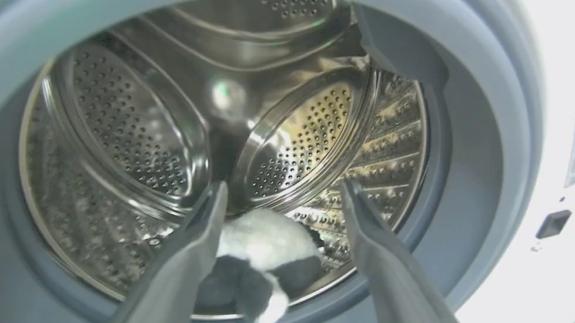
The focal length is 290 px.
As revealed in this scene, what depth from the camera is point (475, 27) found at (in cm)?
11.2

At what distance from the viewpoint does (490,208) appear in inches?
7.49

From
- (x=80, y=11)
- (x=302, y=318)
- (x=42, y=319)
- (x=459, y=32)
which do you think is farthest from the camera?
(x=302, y=318)

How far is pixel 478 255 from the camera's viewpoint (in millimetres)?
201

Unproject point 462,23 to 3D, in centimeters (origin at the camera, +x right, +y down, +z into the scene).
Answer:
(6.7, -5.3, 11.0)

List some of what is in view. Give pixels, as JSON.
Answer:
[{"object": "plush toy", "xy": [268, 239]}]

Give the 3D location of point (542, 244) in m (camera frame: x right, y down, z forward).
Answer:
(0.173, 0.056, 0.186)

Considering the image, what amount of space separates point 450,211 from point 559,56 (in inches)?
5.24

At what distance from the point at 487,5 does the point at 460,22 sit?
11 mm

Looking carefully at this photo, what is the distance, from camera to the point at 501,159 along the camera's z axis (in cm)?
16.8

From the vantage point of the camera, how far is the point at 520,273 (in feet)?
0.655

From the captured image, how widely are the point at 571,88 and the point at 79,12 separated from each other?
0.201 metres

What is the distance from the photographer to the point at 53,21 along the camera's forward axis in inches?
3.22

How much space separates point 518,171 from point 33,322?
0.944 feet

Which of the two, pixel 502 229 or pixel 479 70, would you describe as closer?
pixel 479 70

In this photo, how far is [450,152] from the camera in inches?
8.44

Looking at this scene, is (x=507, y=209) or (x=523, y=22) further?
(x=507, y=209)

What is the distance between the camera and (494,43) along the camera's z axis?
4.67 inches
